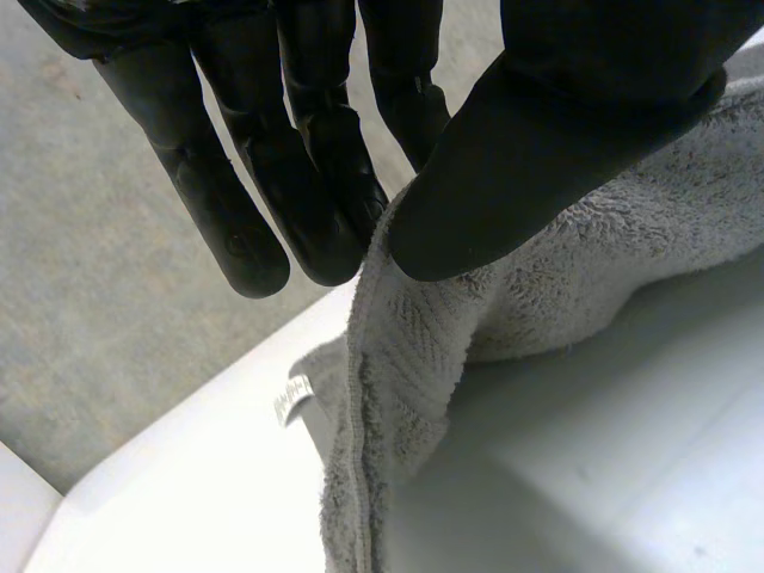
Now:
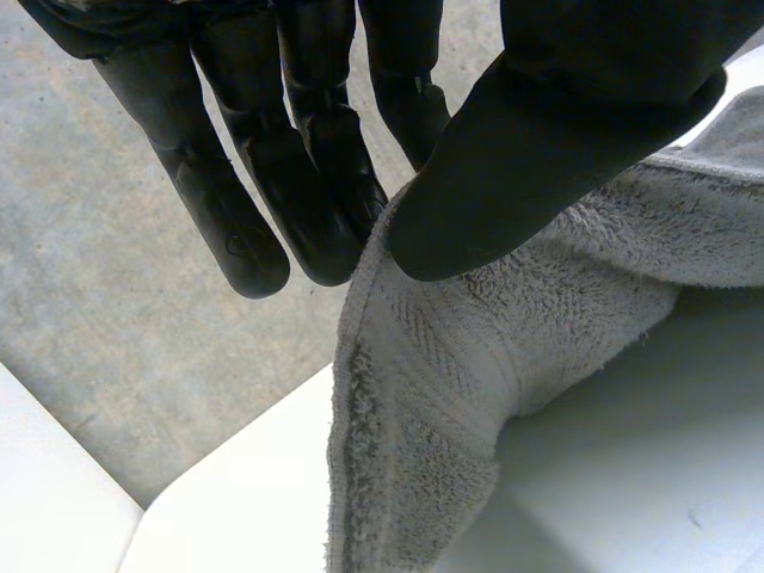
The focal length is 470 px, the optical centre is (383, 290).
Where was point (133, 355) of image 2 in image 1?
[48, 332]
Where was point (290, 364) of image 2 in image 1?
[223, 341]
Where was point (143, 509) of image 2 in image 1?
[62, 494]
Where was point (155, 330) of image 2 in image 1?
[73, 305]
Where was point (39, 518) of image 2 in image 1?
out of view
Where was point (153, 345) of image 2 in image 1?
[71, 322]
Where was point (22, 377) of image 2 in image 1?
out of view
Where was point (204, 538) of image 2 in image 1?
[122, 521]
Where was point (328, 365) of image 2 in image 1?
[263, 341]
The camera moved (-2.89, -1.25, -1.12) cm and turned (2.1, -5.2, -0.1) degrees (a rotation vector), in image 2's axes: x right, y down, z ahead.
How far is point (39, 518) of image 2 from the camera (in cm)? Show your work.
In image 1: out of view, so can't triangulate
Depth ≈ 46.9 cm
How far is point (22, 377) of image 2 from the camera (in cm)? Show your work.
In image 1: out of view, so can't triangulate
Depth ≈ 58.8 cm
